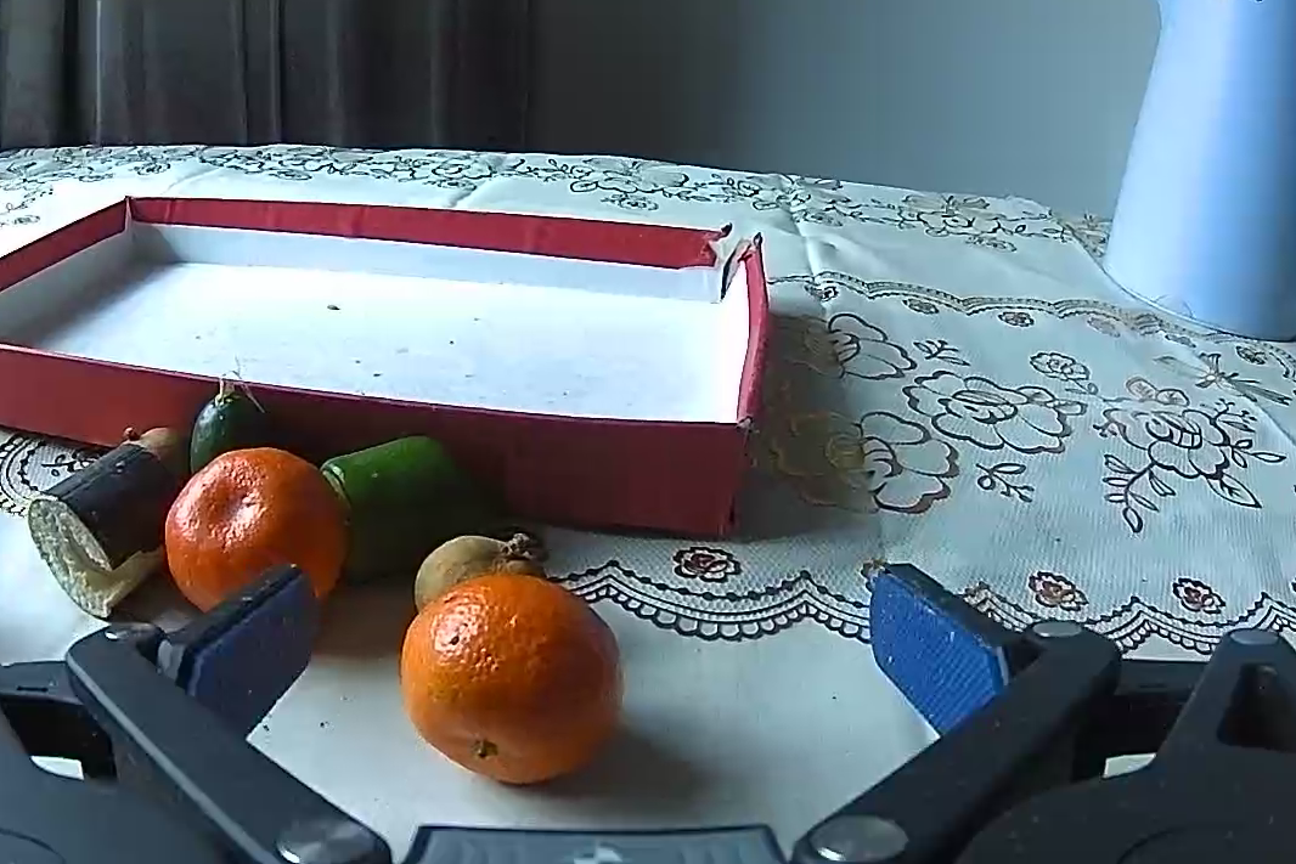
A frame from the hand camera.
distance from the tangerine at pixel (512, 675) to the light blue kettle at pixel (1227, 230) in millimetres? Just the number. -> 481
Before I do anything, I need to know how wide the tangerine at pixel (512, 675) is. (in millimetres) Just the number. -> 42
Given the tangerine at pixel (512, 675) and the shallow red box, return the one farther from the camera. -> shallow red box
